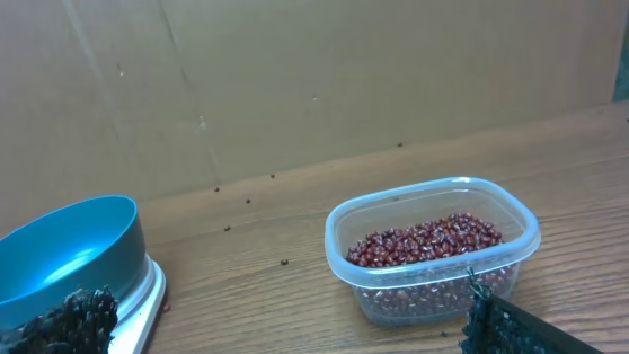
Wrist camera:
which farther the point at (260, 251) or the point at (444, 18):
The point at (444, 18)
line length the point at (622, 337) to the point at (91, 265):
15.9 in
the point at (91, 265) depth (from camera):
11.7 in
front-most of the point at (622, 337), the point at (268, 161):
The point at (622, 337)
